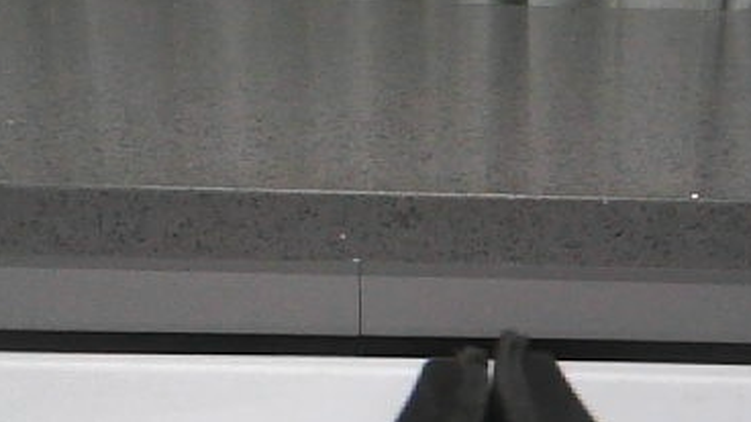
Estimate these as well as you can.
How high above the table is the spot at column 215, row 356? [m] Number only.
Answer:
0.000
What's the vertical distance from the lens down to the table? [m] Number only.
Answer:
0.271
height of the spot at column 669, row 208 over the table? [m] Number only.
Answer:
0.093
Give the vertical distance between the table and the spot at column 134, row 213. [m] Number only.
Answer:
0.083
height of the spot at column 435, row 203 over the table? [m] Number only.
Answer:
0.092
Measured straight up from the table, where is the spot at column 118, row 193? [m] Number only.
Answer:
0.094
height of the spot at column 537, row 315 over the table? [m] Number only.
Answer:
0.021
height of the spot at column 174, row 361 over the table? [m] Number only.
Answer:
0.000
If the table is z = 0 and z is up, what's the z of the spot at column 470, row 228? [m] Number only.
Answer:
0.078
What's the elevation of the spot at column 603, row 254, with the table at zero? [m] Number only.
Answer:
0.066
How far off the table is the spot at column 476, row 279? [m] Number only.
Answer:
0.044
